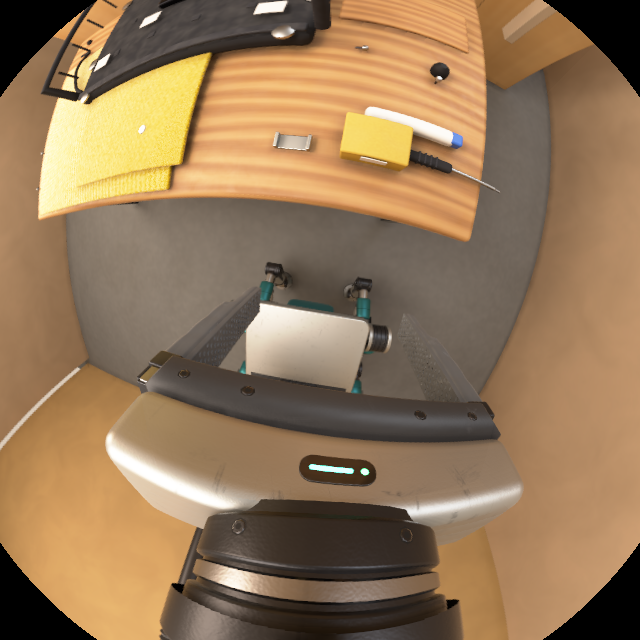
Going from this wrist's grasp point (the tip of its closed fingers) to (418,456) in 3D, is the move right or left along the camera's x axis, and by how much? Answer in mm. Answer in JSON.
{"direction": "right", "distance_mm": 17}

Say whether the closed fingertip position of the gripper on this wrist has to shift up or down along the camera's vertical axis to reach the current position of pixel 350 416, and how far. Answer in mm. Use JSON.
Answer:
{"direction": "down", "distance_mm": 37}

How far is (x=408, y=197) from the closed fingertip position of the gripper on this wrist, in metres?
0.375

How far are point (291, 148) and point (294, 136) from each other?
0.095 feet

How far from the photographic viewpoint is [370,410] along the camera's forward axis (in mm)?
71

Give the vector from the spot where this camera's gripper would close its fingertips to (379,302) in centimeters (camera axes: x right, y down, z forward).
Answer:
(32.0, -9.0, 106.6)

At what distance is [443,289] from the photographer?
1.215 m

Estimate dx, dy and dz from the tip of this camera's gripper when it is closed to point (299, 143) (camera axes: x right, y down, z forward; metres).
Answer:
(-0.052, -0.355, 0.178)

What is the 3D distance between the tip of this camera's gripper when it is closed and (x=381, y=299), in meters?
1.113

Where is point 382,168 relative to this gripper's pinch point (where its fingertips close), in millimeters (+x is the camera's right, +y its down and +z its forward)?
(119, -306, 195)

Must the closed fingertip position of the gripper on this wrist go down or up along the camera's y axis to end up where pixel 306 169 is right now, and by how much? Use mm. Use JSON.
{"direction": "up", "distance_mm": 303}

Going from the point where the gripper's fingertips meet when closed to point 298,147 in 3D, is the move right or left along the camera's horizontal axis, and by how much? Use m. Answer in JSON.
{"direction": "left", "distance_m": 0.054}

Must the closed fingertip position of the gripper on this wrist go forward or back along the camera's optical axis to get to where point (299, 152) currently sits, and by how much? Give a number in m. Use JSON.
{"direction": "forward", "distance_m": 0.192}

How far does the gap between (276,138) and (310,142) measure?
0.070 m

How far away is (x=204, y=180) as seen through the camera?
0.426 m

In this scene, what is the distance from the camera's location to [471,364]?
4.618 ft

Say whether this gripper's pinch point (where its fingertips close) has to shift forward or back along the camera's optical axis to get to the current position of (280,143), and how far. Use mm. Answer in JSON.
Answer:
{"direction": "forward", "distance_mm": 179}

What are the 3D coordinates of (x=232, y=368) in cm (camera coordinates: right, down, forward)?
(-60.5, 33.5, 152.5)

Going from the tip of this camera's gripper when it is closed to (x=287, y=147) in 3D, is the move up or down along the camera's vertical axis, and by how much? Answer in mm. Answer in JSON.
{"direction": "up", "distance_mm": 348}
